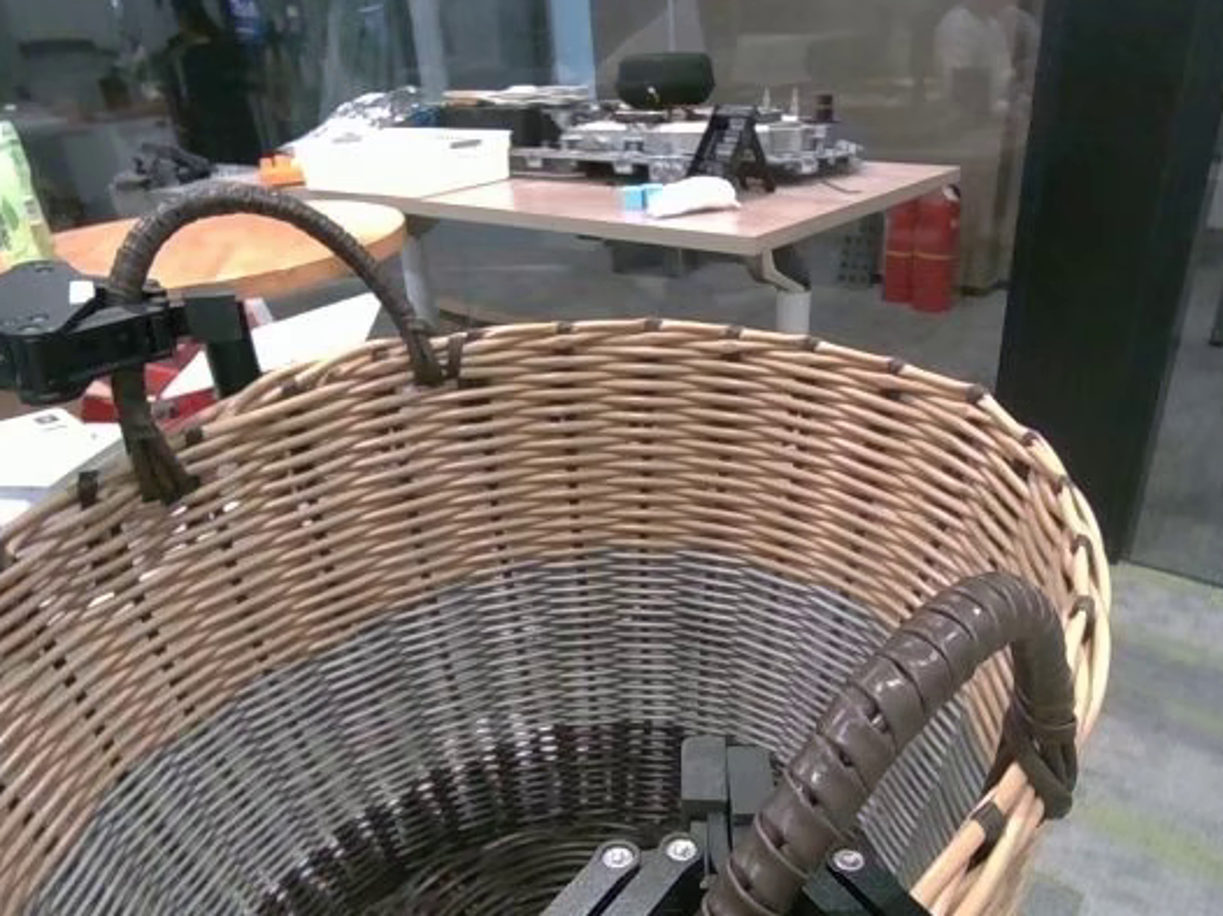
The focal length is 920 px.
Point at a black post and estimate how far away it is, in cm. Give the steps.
Position in the image: (1140, 24)
Endpoints: (1019, 232), (1189, 256)
Size in pixels = sqrt((1189 - 1019)^2 + (256 - 232)^2) = 172 px
Real size ≈ 27.6 cm
Depth = focal length * real size / size in pixels = 920 * 27.6 / 172 = 147.6 cm
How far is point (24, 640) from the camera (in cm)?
31.6
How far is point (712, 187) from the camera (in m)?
1.341
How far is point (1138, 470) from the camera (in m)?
1.691
